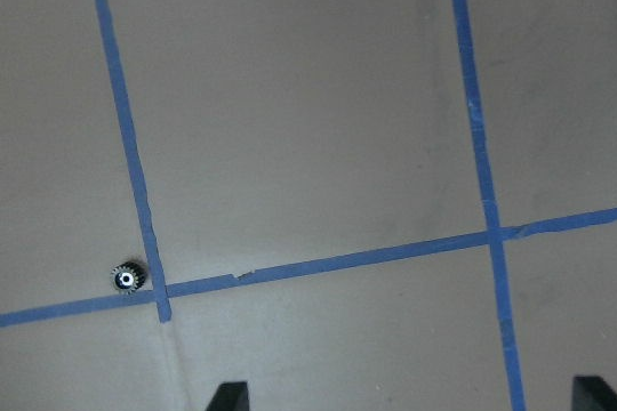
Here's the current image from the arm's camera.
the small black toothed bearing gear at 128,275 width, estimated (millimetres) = 24
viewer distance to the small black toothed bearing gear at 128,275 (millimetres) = 382
